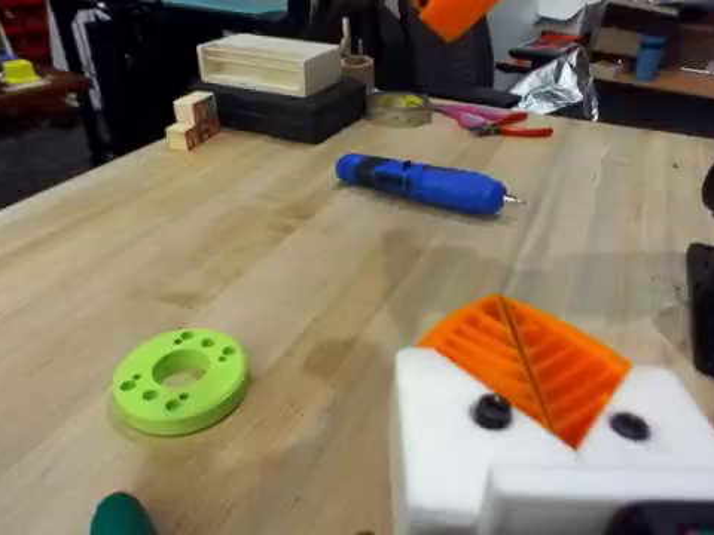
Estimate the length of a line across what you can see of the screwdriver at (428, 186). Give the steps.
Physical size ≈ 4.1 cm
Edge pixels: (424, 203), (433, 167)
Size in pixels = √((433 - 424)² + (203 - 167)²) = 37 px
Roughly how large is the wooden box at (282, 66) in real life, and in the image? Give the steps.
Physical size ≈ 21.6 cm
Edge pixels: (198, 56), (340, 73)
Size in pixels = √((340 - 198)² + (73 - 56)²) = 143 px
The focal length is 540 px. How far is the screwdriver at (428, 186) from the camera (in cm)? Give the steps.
Distance from the camera = focal length · physical size / size in pixels = 540 · 4.1 / 37 = 59.8 cm
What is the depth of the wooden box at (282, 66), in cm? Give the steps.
Distance from the camera = focal length · physical size / size in pixels = 540 · 21.6 / 143 = 81.6 cm
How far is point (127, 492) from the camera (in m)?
0.29
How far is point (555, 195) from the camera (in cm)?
66.2
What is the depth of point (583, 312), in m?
0.47
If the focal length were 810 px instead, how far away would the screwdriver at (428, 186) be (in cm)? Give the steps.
Distance from the camera = focal length · physical size / size in pixels = 810 · 4.1 / 37 = 89.8 cm
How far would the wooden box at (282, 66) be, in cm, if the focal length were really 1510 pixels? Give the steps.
Distance from the camera = focal length · physical size / size in pixels = 1510 · 21.6 / 143 = 228.1 cm
